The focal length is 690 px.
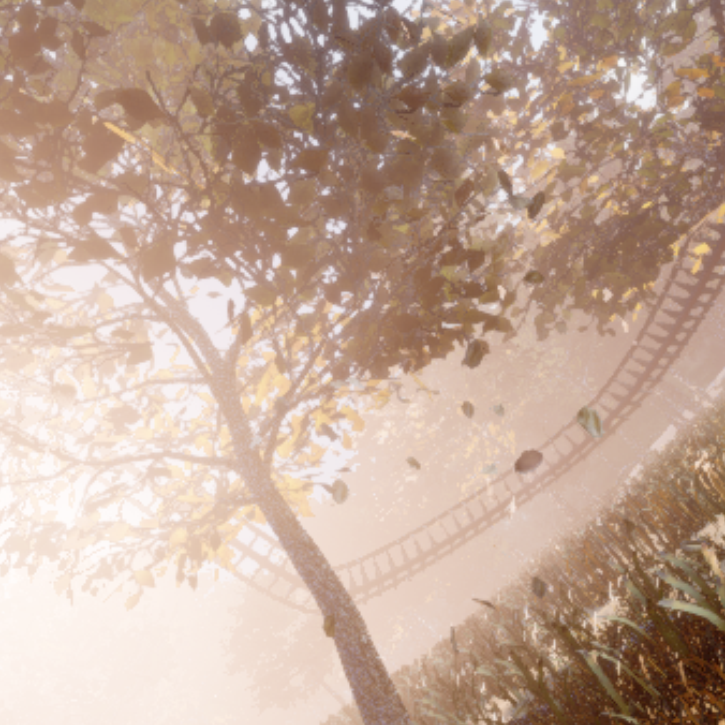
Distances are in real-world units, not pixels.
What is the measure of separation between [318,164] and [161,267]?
7.23 feet

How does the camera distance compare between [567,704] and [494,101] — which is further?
[494,101]

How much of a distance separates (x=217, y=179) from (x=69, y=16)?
4268mm

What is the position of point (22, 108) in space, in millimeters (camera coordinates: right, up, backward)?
(-3347, 2426, -7632)

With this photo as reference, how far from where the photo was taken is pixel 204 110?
342 inches

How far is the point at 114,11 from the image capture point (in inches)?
456

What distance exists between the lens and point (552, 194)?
27.5m

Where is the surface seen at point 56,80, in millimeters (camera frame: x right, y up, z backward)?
(-4739, 4261, -12085)

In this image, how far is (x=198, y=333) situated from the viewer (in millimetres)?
12017

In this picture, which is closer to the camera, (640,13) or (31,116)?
(31,116)

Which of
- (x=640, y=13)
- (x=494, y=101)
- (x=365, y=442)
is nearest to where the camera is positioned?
(x=494, y=101)

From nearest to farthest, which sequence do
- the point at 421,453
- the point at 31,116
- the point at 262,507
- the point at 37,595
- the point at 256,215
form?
the point at 31,116 < the point at 256,215 < the point at 262,507 < the point at 37,595 < the point at 421,453

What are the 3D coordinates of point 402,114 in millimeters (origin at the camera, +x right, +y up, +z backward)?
(553, 3065, -9482)

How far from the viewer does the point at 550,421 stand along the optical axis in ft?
215

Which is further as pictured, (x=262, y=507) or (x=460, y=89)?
(x=262, y=507)

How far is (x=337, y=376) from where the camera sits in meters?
12.0

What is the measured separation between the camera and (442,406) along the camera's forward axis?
5212 cm

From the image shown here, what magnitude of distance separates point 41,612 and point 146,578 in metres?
40.1

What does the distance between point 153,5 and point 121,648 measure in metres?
41.1

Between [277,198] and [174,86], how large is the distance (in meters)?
6.69

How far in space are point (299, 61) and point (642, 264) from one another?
57.1 feet

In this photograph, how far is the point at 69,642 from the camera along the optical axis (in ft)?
145

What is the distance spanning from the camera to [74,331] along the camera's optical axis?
29.6 ft
